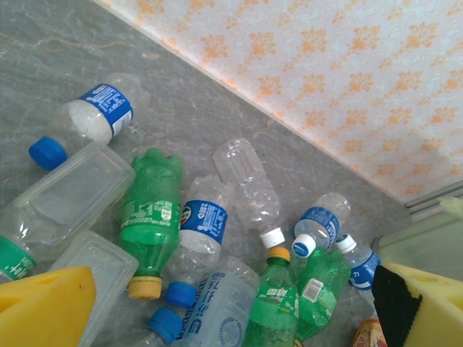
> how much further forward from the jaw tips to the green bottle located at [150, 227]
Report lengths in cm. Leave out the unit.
15.7
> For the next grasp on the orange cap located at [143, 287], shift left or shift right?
left
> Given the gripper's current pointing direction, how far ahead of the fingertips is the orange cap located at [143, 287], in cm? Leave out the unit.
12.0
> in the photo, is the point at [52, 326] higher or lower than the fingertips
lower
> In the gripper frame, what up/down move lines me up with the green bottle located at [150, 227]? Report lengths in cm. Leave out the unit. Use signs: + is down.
9.6
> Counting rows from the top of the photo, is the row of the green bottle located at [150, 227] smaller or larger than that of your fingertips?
smaller
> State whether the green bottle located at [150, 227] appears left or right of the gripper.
left
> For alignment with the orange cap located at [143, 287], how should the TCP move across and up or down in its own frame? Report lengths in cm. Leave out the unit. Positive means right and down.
-8.1, 13.7
